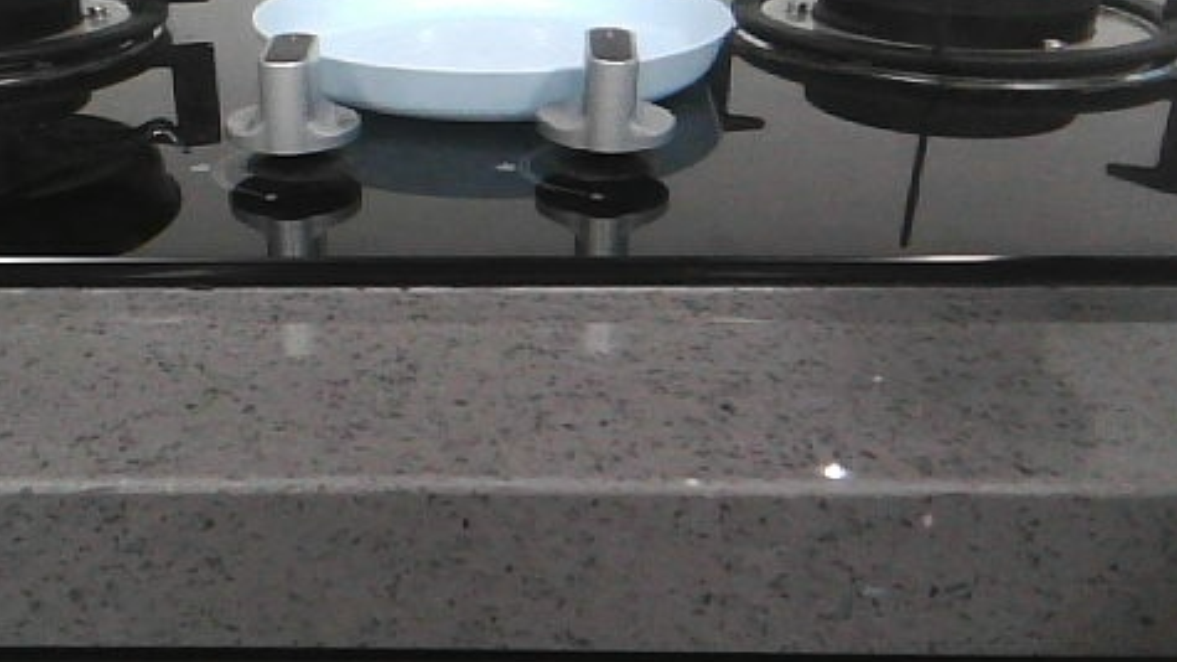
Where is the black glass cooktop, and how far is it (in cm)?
(766, 177), 83.5 cm
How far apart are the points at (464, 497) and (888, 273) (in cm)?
14.3
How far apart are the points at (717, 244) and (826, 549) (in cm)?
63.4
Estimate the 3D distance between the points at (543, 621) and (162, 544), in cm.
7.8
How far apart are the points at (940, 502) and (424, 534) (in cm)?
9.9
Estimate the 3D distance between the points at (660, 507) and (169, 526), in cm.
9.5
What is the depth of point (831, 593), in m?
0.242
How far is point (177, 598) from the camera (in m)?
0.244
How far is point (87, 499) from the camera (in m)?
0.235
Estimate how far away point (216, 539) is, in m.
0.239
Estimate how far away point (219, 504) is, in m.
0.236
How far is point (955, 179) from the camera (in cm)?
84.0
